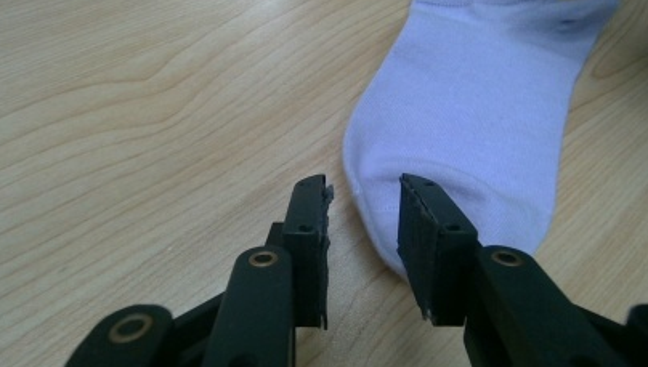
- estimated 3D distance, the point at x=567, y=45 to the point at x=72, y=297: 23 centimetres.
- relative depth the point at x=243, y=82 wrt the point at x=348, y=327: 4 centimetres.
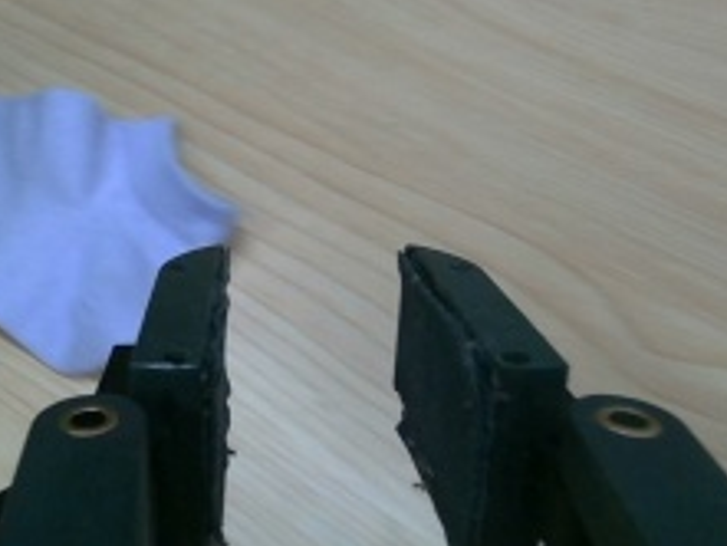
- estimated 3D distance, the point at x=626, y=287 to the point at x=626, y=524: 14 centimetres.
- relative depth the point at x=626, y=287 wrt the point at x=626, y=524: 14 centimetres.
